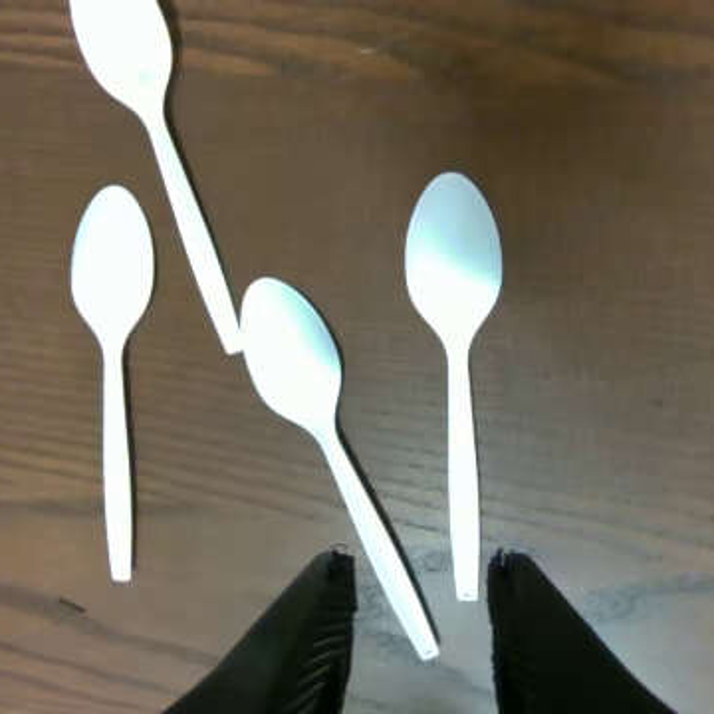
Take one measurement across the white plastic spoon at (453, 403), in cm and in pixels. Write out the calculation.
Actual span: about 15.4 cm
Edges: (453, 173), (453, 560)
Span in the image = 560 - 173 = 387 px
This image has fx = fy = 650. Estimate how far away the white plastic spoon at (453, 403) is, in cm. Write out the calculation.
Depth = focal length * actual span / span in the image = 650 * 15.4 / 387 = 25.9 cm
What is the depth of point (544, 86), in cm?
24.4
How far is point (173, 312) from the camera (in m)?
0.270
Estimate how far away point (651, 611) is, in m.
0.252
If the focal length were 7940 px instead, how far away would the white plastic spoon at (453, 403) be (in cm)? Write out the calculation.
Depth = focal length * actual span / span in the image = 7940 * 15.4 / 387 = 316.0 cm
